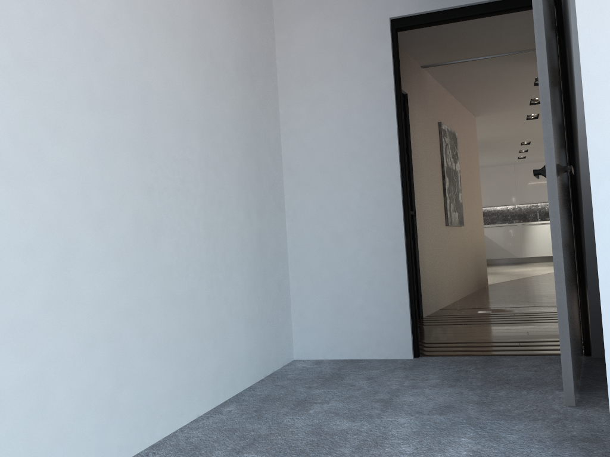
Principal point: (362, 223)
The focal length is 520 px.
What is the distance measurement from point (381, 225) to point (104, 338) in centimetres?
178

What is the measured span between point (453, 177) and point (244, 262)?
385 centimetres

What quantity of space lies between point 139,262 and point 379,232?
5.11 feet

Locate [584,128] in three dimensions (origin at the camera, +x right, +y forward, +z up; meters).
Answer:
(0.93, 2.19, 0.39)

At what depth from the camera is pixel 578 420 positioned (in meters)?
1.95

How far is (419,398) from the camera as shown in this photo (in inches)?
92.3

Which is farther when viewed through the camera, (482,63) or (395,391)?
(482,63)

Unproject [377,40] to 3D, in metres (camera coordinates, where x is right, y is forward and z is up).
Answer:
(0.09, 3.25, 1.13)

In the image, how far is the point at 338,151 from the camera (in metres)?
3.30

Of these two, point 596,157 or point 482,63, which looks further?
point 482,63

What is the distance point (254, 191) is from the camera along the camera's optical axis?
2973 millimetres

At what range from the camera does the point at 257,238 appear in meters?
2.96

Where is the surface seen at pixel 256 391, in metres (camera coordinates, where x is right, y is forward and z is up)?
(-0.54, 2.64, -0.85)

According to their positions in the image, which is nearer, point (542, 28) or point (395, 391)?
point (542, 28)

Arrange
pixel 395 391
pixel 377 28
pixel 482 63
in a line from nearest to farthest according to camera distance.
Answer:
pixel 395 391
pixel 377 28
pixel 482 63

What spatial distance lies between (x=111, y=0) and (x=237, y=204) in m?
1.13

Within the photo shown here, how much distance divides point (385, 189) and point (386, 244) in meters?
0.34

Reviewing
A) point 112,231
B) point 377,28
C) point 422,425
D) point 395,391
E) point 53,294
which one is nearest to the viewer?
point 53,294

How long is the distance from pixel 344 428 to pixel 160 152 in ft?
4.37

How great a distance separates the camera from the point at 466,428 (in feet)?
6.35

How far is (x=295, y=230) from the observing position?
336cm

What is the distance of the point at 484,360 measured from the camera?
299 cm

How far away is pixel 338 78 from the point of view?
331cm
